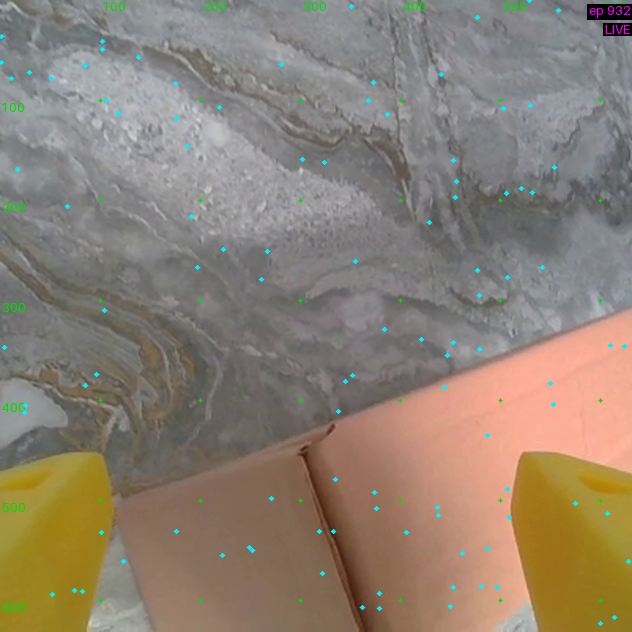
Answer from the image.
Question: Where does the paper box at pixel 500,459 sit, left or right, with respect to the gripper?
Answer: right

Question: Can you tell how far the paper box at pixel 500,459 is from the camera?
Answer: 12.5 centimeters

